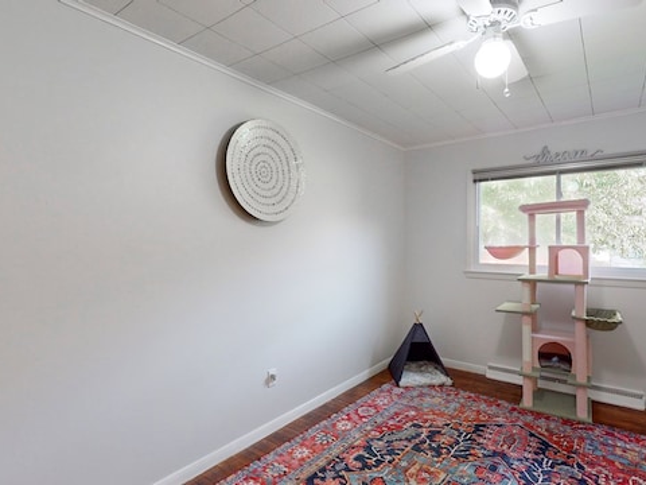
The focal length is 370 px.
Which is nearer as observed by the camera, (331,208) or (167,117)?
(167,117)

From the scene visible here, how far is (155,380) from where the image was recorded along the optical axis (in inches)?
77.4

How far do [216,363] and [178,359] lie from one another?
0.24 m

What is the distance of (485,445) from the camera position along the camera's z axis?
2.21 meters

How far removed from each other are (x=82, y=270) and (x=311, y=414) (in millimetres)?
1798

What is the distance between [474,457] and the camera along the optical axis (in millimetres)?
2091

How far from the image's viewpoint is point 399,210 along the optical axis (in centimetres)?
383

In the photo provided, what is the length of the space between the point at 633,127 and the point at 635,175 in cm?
37

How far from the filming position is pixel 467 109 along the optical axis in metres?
2.74

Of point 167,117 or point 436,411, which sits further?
point 436,411

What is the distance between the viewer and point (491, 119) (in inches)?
116

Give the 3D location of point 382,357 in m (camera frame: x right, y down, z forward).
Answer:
(0.61, 1.13, 3.64)

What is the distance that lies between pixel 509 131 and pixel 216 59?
2501mm

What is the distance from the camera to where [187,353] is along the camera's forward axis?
2.09 meters

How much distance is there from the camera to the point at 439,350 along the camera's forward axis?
12.1ft

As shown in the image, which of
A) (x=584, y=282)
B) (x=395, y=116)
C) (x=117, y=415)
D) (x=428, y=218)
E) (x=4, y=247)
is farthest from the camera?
(x=428, y=218)

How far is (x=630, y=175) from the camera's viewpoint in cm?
273

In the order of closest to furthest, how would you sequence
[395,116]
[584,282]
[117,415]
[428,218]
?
[117,415] < [584,282] < [395,116] < [428,218]

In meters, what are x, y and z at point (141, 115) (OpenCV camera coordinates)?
(-0.87, -0.62, 1.92)

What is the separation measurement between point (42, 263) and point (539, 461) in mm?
2651

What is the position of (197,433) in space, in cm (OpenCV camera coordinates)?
(-68, 105, 213)

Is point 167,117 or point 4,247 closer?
point 4,247

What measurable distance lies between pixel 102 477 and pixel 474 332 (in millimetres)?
2940
